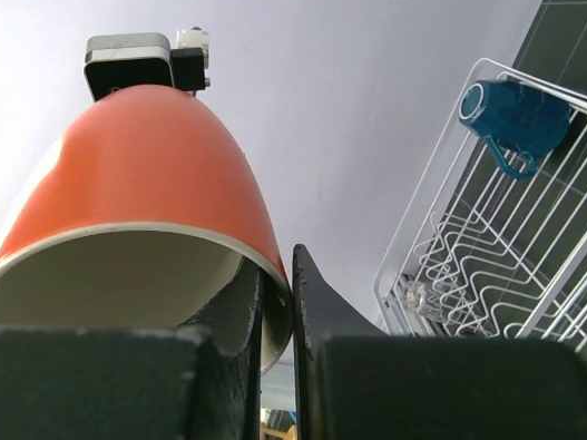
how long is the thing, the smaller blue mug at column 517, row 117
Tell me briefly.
Approximately 125 mm.
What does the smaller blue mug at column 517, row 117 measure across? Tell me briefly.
I'd estimate 86 mm.
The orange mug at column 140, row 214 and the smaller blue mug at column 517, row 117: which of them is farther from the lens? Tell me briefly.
The smaller blue mug lies farther out.
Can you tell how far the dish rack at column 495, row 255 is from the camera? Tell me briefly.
Close to 630 mm.
